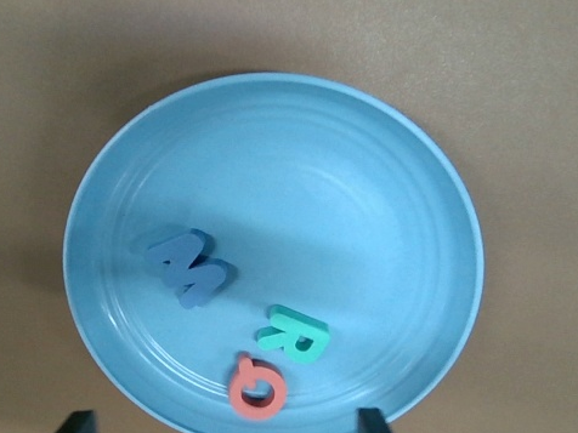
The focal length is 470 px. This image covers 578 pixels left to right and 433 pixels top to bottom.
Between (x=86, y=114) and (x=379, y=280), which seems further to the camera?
(x=379, y=280)

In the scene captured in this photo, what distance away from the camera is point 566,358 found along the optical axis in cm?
25.8

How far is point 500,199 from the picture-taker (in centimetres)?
23.1

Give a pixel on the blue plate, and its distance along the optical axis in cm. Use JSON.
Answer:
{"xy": [378, 186], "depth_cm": 22.3}

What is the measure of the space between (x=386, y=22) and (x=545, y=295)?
15.8 centimetres

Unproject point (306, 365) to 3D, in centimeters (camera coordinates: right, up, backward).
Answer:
(0.9, -8.2, -25.5)

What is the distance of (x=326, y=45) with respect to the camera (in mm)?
209

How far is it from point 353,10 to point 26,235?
0.633 ft

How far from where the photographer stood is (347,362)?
0.831 feet

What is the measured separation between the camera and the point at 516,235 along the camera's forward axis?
236 mm

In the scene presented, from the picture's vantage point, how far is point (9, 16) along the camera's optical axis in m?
0.203

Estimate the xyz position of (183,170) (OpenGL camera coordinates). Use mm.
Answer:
(-50, 22, -220)

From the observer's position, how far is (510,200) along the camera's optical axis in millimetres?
231

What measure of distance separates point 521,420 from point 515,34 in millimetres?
208

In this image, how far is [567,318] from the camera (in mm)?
250

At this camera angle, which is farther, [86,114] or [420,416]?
[420,416]

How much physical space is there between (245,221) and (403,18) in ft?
0.370

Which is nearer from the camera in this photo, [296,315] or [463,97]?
[463,97]
